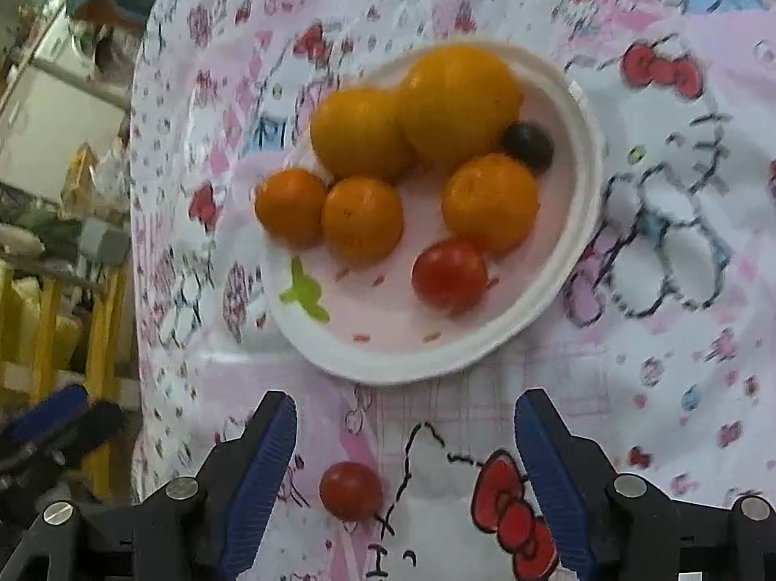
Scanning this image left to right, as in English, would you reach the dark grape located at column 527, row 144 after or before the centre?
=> After
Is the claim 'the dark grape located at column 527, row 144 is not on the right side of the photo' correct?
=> No
